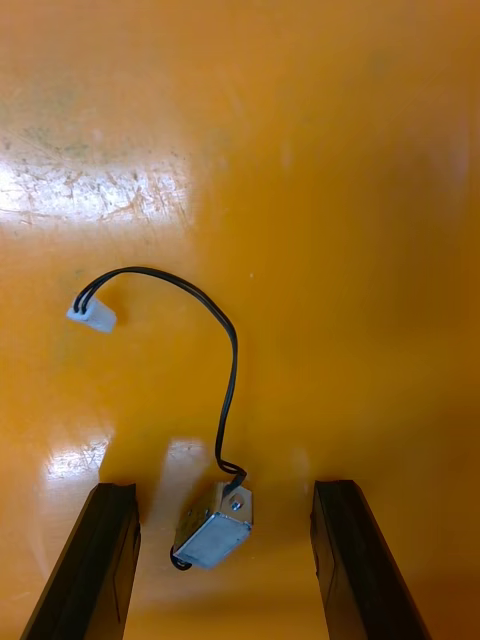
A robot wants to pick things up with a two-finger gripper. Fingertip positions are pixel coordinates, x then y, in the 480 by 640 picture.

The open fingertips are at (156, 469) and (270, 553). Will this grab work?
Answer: Yes

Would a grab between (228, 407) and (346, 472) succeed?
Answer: No

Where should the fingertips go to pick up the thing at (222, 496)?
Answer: [[150, 494], [257, 552]]

